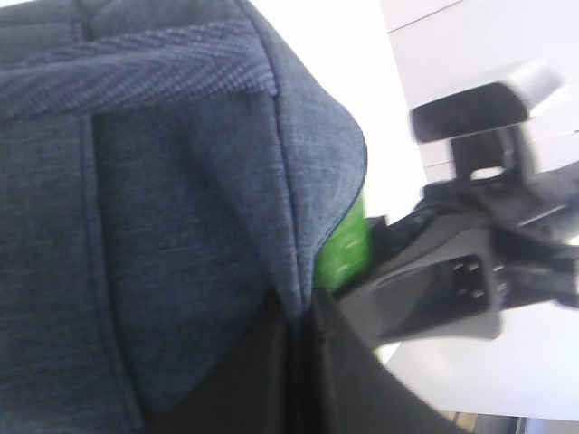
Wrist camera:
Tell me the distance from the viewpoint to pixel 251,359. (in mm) It's about 82 millimeters away.
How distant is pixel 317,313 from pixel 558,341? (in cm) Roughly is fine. I'd say 96 centimeters.
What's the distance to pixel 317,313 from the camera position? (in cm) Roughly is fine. It's about 10 centimeters away.
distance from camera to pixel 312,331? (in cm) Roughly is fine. It's roughly 9 centimeters from the lens.
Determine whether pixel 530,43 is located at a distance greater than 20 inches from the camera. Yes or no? yes
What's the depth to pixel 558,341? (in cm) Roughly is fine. Pixel 558,341 sits about 87 centimeters away.
